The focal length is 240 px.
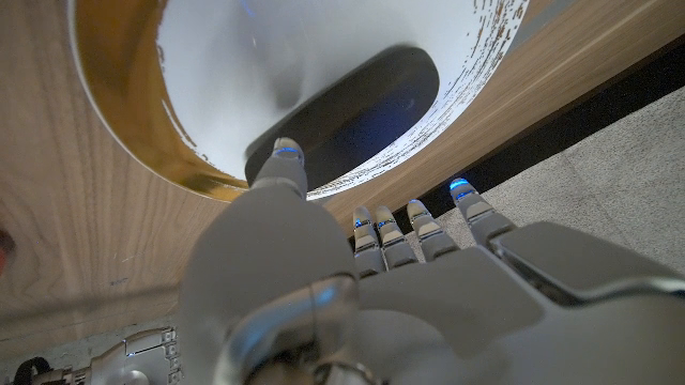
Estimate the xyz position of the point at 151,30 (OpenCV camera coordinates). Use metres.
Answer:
(-0.081, -0.067, 0.100)

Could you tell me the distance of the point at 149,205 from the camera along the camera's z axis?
0.220 m

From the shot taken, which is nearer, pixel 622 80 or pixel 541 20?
pixel 541 20

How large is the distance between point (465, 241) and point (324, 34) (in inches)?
14.57

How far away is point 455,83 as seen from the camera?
19.9 centimetres

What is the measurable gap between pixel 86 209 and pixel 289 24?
0.217 meters

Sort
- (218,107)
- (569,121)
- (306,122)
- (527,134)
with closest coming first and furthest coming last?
(218,107) → (306,122) → (569,121) → (527,134)

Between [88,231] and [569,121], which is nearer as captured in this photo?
[88,231]

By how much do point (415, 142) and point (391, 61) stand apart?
0.383 feet

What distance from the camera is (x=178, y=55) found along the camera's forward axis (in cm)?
11.4

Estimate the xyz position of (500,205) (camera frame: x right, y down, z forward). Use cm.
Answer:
(24.2, 0.2, 36.6)

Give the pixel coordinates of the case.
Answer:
(353, 112)

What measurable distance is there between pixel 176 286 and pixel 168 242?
0.829 ft

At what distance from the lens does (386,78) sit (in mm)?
151

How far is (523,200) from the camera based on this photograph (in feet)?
1.136

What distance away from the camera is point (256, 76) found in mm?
139

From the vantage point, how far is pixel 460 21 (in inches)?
5.95

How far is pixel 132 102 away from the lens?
0.391 ft

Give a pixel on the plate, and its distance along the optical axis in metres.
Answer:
[237, 54], 0.124 metres
